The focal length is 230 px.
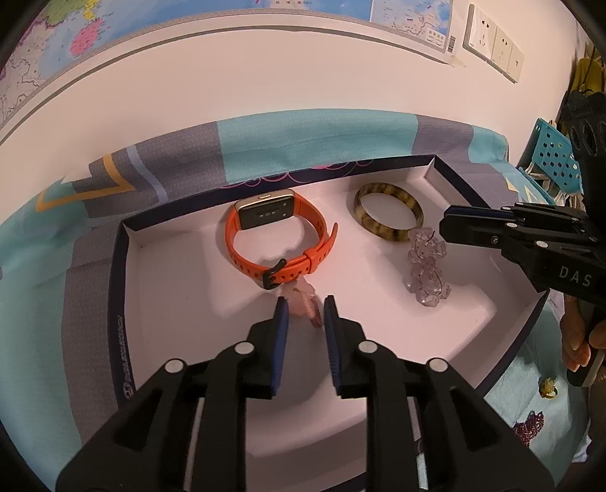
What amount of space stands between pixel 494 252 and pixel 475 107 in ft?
1.047

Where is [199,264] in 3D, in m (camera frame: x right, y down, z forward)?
(-0.069, 0.013, 0.142)

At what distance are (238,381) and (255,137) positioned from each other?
0.207 metres

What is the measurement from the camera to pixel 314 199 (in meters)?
0.185

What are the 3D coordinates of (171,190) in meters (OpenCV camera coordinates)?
(-0.138, -0.055, 0.208)

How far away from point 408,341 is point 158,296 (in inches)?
6.21

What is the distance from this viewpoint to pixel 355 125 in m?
0.237

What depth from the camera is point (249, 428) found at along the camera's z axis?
0.287 feet

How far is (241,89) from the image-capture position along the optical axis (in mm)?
181

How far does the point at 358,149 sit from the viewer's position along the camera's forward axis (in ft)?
0.849

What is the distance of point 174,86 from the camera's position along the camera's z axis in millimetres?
150

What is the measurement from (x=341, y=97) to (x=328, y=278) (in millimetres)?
204

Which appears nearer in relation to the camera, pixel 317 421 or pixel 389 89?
pixel 317 421

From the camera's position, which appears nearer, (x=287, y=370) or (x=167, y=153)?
(x=287, y=370)

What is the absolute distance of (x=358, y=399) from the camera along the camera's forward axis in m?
0.102

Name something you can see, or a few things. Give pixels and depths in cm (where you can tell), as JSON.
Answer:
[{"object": "brown mottled bangle", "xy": [388, 216]}, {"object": "white tray", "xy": [171, 288], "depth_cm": 12.8}, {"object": "teal perforated basket", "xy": [557, 159]}, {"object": "clear crystal bead bracelet", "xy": [428, 271]}, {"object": "orange watch", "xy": [278, 235], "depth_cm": 16.4}]

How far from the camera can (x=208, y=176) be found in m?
0.215
